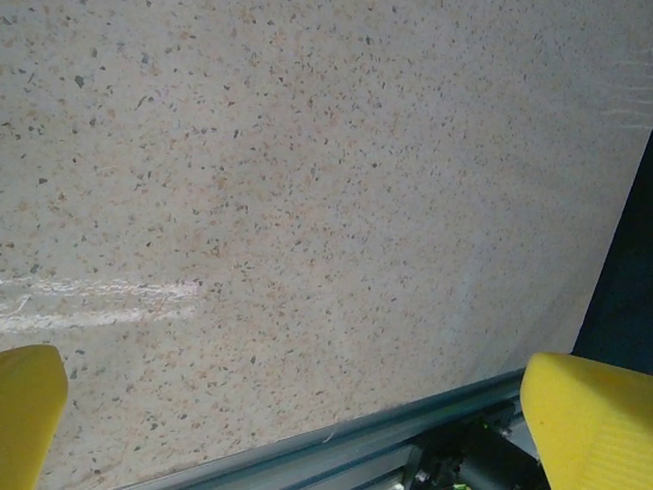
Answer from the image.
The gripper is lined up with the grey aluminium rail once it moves 57 mm right and 278 mm down.
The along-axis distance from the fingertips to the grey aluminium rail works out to 174 mm.
